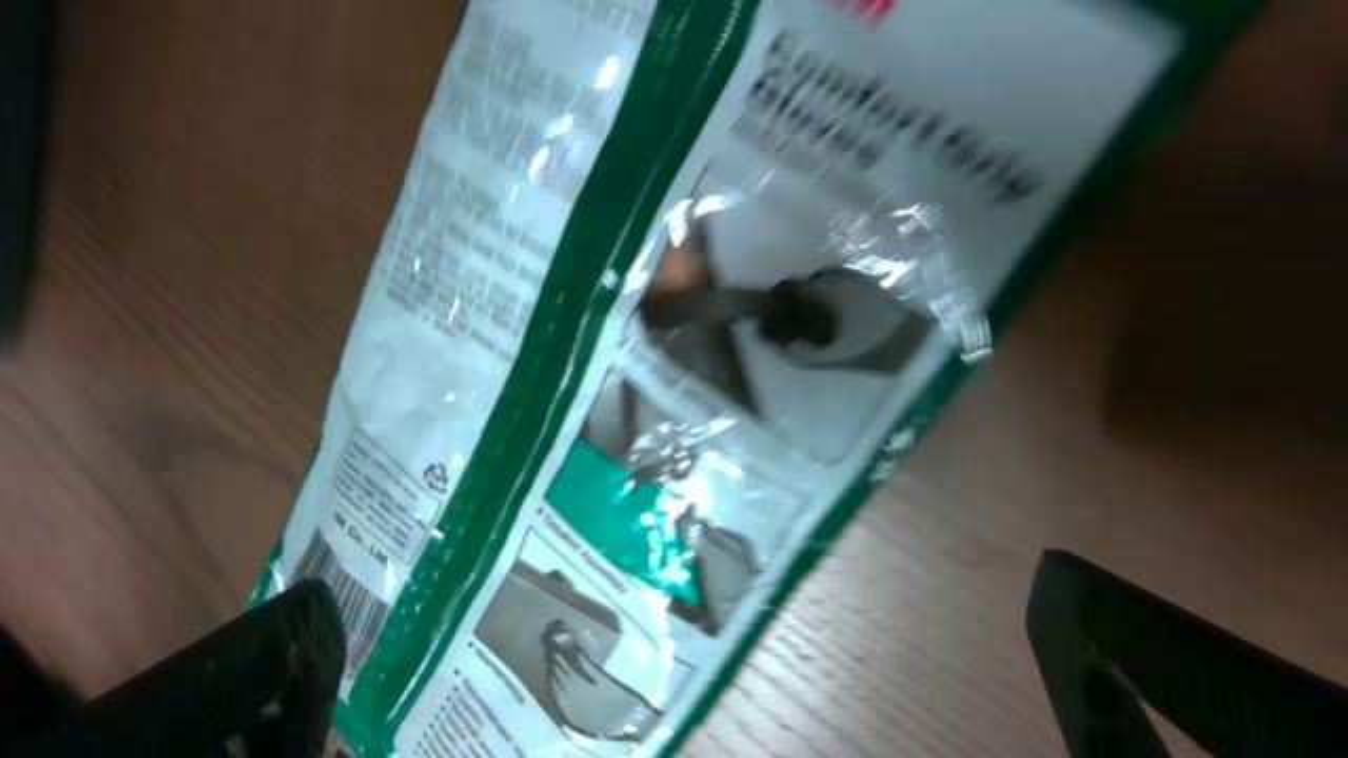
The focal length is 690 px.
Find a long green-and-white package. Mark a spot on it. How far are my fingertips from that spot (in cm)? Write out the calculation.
Where the fingertips would meet: at (666, 626), depth ≈ 9.5 cm
Long green-and-white package: at (742, 198), depth ≈ 12.9 cm
Ahead = object depth - fingertip depth = 12.9 - 9.5 = 3.4 cm
Right of the fingertips ≈ 1.4 cm
Down from the fingertips ≈ -6.8 cm
Straight-line distance = sqrt(ahead^2 + right^2 + down^2) = sqrt(3.4^2 + 1.4^2 + (-6.8)^2) = 7.7 cm
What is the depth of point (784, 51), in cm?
12.0
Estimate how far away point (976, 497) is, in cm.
13.2
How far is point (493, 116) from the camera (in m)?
0.151
